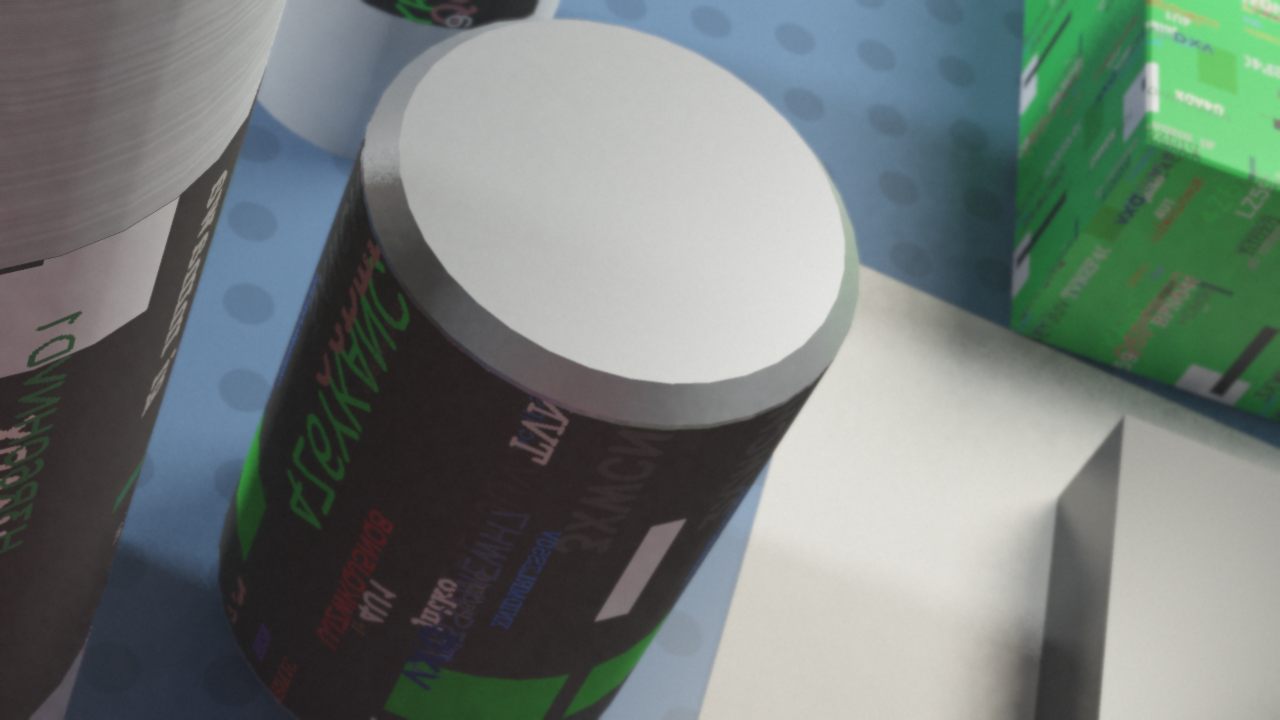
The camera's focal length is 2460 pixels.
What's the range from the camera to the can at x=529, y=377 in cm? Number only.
32.4
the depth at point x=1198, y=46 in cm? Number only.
49.2
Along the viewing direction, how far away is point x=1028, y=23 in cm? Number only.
57.3
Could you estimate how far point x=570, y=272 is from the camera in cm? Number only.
33.3
